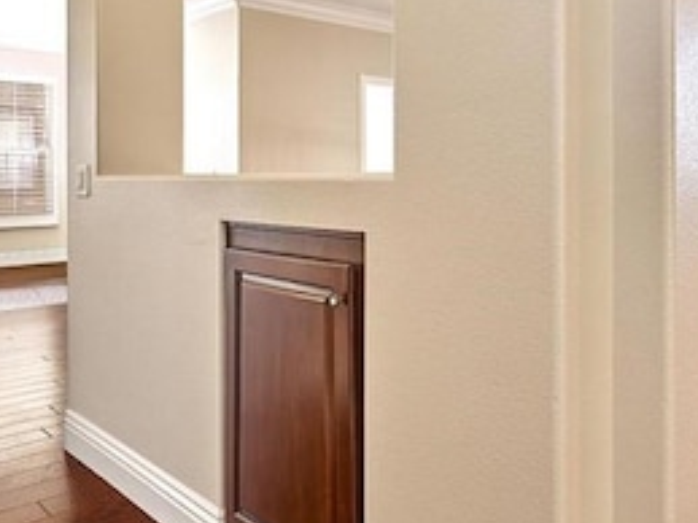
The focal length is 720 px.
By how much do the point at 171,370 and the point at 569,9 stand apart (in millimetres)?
1670

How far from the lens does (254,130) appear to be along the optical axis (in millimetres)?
6635

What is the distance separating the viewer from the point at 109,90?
2676 millimetres

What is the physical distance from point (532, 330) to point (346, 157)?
6169mm

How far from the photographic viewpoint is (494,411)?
126 centimetres

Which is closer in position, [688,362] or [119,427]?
[688,362]

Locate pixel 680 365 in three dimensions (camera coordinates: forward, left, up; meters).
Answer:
(1.14, -0.55, -0.17)

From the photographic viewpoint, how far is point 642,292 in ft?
3.70

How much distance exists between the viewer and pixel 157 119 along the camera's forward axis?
2812mm

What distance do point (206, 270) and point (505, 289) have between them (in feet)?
3.62

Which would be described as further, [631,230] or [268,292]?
[268,292]

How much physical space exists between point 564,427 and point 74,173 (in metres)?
2.23

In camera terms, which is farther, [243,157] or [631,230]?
[243,157]

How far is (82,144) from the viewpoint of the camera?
2.78m

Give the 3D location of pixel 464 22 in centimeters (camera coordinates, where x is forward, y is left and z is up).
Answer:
(123, -21, 43)

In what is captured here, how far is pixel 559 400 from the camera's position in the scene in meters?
1.16

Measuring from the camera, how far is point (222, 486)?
213cm

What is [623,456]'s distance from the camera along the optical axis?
120 cm

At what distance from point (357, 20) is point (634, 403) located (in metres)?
6.51

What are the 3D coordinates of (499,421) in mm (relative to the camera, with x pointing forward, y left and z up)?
(1255, -269, -273)

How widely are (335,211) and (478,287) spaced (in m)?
0.45

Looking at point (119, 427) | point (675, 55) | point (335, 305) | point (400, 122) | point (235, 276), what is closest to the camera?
point (675, 55)

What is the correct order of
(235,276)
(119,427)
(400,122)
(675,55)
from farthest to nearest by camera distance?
(119,427) → (235,276) → (400,122) → (675,55)
